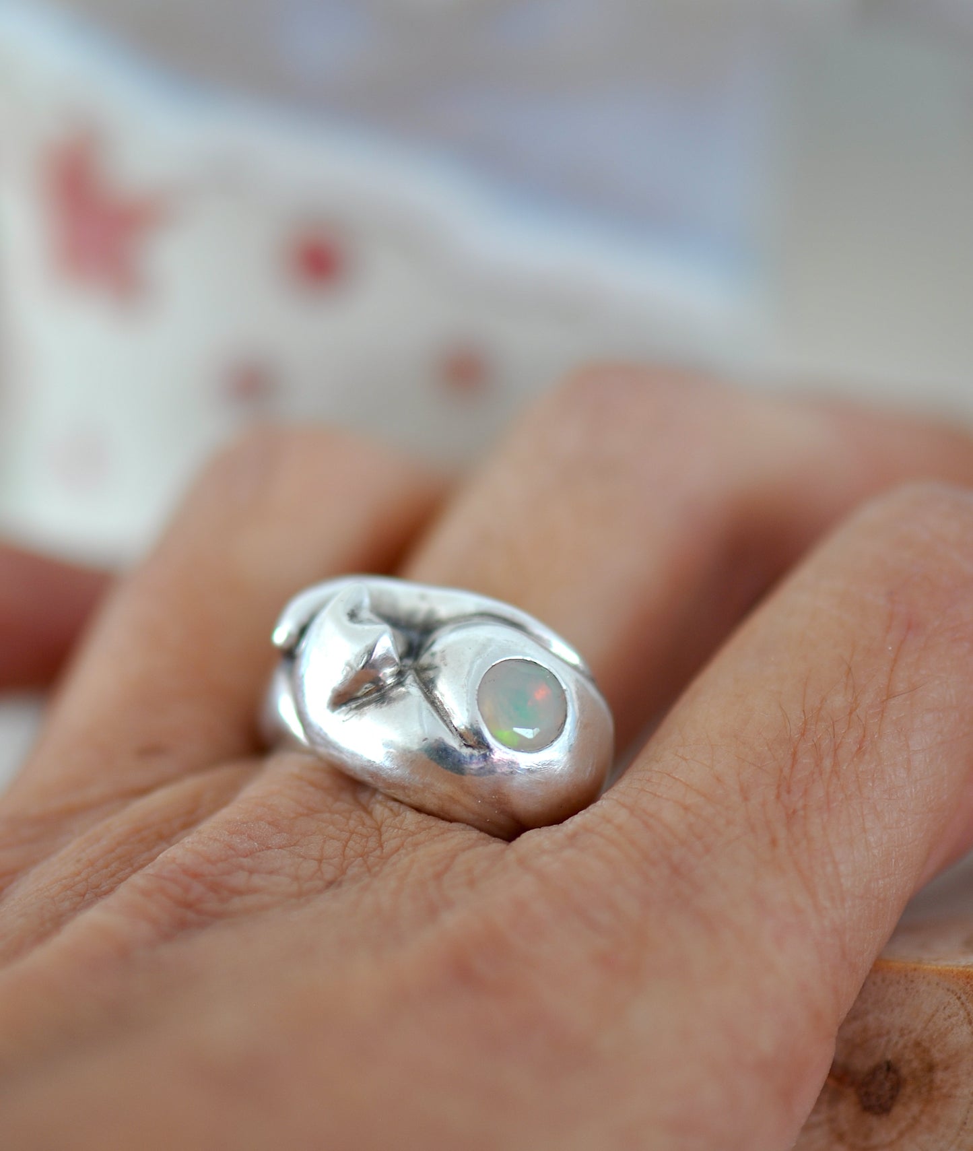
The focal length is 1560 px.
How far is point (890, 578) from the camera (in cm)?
10.0
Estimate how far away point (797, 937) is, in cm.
8.4
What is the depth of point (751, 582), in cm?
12.6
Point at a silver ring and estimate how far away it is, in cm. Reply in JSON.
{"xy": [440, 704], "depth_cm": 9.5}
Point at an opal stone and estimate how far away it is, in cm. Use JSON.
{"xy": [522, 704], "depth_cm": 9.5}
